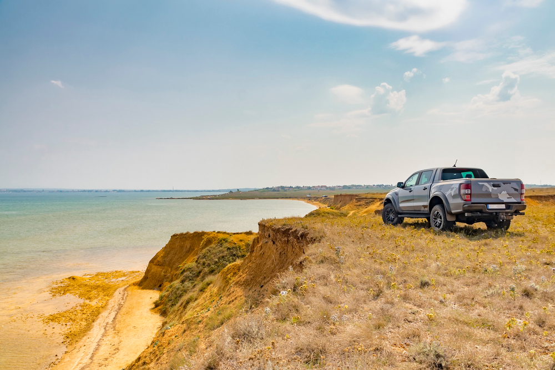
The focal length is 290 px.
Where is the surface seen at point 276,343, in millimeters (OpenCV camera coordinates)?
(-23, 2667, 4832)

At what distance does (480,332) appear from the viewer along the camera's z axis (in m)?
4.25

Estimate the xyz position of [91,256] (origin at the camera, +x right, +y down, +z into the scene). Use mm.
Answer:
(-23888, 9141, 37000)

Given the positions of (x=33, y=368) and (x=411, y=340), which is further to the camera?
(x=33, y=368)

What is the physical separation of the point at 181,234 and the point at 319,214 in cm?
1572

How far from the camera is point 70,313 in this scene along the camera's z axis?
20.1 meters

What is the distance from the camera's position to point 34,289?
2500 cm

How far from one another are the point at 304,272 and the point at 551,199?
141 feet

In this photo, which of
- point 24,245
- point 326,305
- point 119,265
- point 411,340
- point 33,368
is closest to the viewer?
point 411,340

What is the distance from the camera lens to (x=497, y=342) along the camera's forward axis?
13.2ft

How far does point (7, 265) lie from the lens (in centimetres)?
3189

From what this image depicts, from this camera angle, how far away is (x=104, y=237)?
49.5m

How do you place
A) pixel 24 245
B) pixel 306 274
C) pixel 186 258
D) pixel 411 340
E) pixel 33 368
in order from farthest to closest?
pixel 24 245, pixel 186 258, pixel 33 368, pixel 306 274, pixel 411 340

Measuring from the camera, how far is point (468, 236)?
400 inches

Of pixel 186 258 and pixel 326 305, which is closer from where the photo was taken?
pixel 326 305

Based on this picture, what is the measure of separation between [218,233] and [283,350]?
68.4 ft

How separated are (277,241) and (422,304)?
752 cm

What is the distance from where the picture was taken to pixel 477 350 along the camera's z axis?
3857mm

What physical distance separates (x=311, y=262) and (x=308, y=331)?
139 inches

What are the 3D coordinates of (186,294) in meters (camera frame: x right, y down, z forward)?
(-6.06, 7.33, 19.19)

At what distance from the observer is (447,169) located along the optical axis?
11.7 m

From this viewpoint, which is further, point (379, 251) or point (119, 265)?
point (119, 265)

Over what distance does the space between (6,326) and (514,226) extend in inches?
1124
